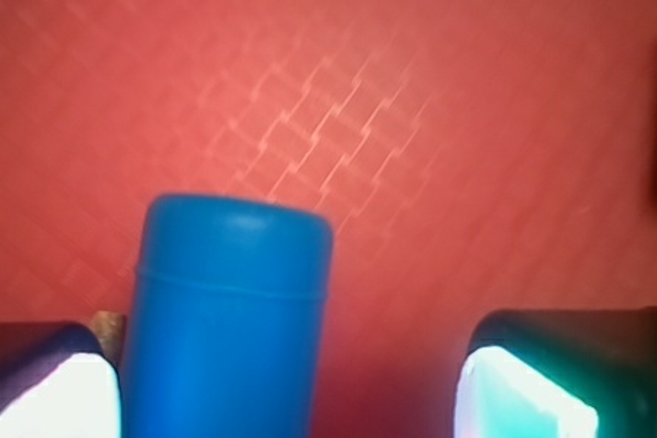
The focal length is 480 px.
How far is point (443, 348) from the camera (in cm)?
11.2
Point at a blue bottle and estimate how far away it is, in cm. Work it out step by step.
Pixel: (232, 270)
Edges: (125, 354), (314, 379)
Span in pixels = √((314 - 125)² + (379 - 354)²) = 191 px
Actual span ≈ 3.3 cm
Depth = focal length · actual span / span in pixels = 480 · 3.3 / 191 = 8.3 cm
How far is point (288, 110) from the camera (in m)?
0.118
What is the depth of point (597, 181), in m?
0.120
